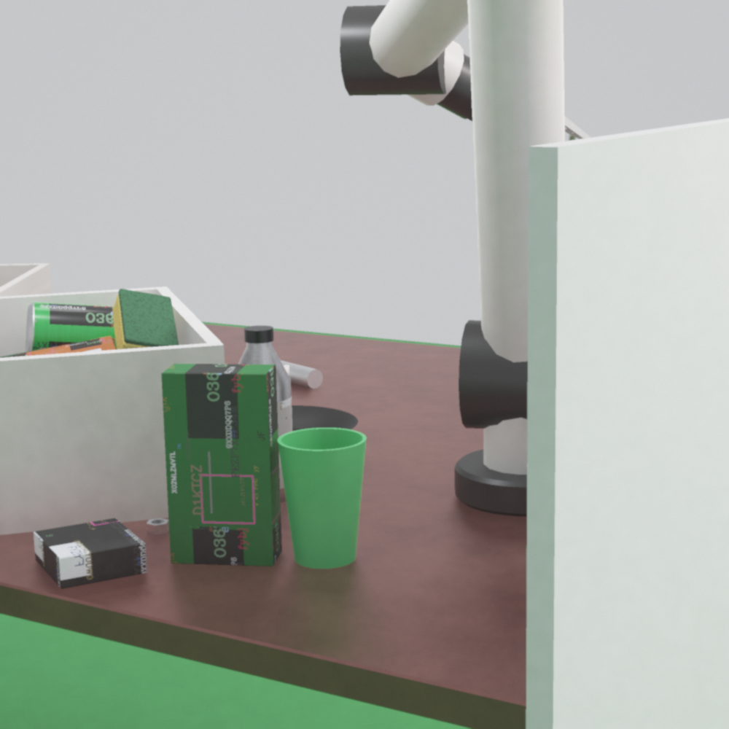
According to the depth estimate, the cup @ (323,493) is 1.23 m from the camera.
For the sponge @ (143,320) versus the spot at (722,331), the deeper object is the sponge @ (143,320).
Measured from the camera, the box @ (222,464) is 1.25 m away.
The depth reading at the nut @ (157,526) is 1.35 m.
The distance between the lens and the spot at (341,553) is 1.25 m.
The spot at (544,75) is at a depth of 1.26 m.
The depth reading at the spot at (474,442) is 1.66 m.
